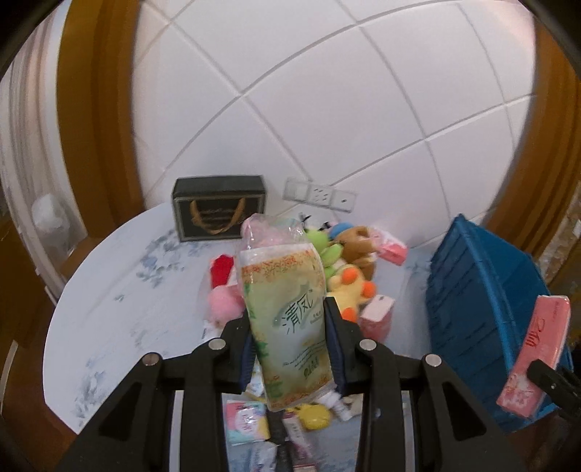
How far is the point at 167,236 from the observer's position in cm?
67.0

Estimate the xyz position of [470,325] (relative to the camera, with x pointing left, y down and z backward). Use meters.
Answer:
(-0.423, 0.192, -0.377)

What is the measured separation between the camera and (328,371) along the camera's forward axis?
10.7 centimetres

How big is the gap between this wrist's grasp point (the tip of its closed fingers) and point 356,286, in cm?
38.8

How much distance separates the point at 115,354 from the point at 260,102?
79.7 cm

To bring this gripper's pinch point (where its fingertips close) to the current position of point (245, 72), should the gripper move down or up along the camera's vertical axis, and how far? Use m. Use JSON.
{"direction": "up", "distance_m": 0.525}

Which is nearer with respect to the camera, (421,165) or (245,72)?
(245,72)

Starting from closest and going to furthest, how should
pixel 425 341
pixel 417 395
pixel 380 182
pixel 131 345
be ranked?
pixel 417 395, pixel 131 345, pixel 425 341, pixel 380 182

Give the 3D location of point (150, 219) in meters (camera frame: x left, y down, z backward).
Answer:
(0.541, -0.095, -0.718)

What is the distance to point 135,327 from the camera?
42.0cm

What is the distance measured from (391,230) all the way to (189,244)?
72.2 cm

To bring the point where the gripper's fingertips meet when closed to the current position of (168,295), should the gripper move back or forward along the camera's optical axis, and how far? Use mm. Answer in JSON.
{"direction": "forward", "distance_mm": 383}

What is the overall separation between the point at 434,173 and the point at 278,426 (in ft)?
2.722

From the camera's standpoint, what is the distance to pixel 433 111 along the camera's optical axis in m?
0.492

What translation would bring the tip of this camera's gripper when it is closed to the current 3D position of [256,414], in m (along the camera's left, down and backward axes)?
(0.069, 0.294, -0.206)

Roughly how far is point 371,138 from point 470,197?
0.420 metres

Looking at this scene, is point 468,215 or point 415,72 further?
point 468,215

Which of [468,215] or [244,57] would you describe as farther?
[468,215]

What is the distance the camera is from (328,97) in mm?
552

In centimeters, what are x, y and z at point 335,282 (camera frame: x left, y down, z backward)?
(-9.8, 8.6, -49.2)

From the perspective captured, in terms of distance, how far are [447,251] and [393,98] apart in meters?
0.485

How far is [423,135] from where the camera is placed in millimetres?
550

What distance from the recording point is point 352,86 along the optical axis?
52.0 cm

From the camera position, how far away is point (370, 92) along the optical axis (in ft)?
1.695

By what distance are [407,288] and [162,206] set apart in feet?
3.214

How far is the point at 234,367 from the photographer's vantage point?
0.072 meters

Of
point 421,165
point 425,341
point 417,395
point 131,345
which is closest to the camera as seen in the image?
point 417,395
